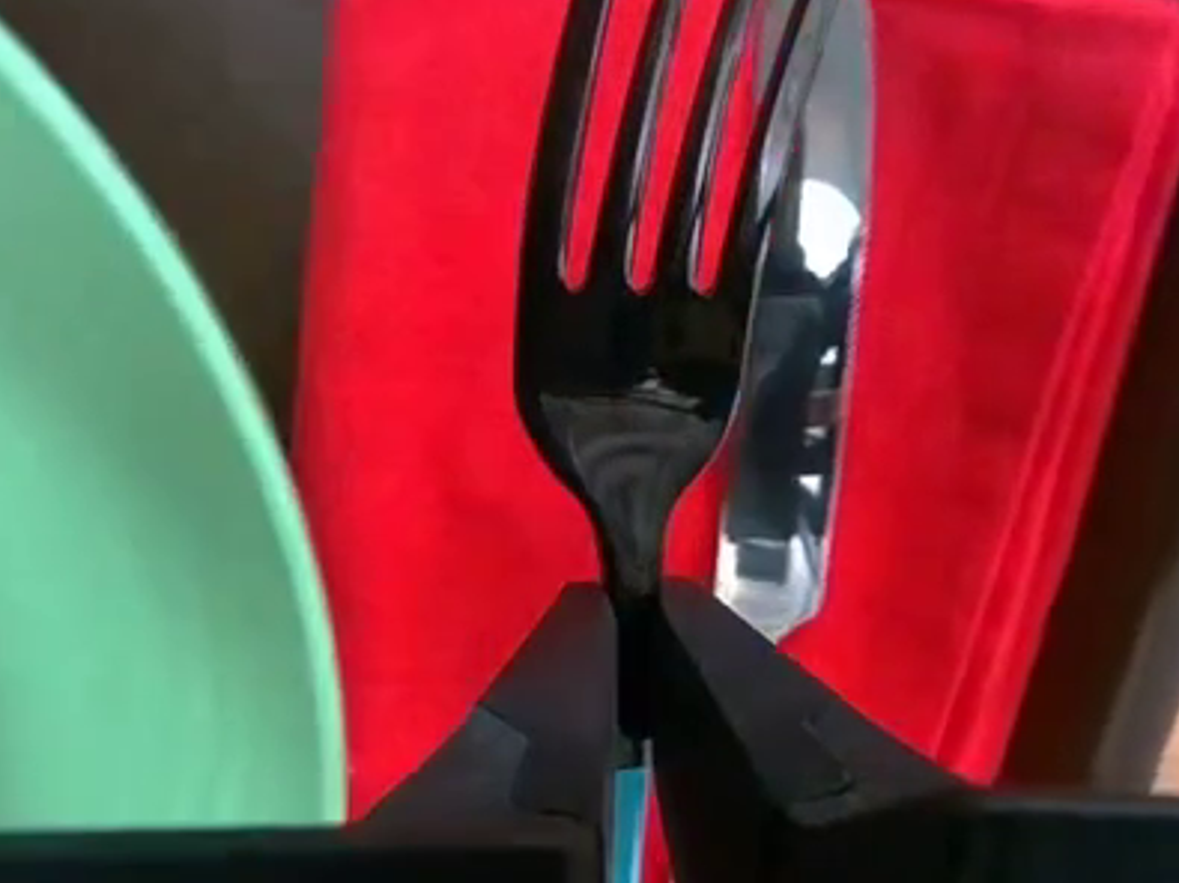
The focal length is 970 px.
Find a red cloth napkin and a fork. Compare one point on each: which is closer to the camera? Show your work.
Red cloth napkin: at (1040, 76), depth: about 12.9 cm
Fork: at (628, 341), depth: about 10.3 cm
Comparison: 10.3 < 12.9
Closer to the camera: fork
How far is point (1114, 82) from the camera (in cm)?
12.7
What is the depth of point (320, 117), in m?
0.140
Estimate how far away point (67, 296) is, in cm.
13.3
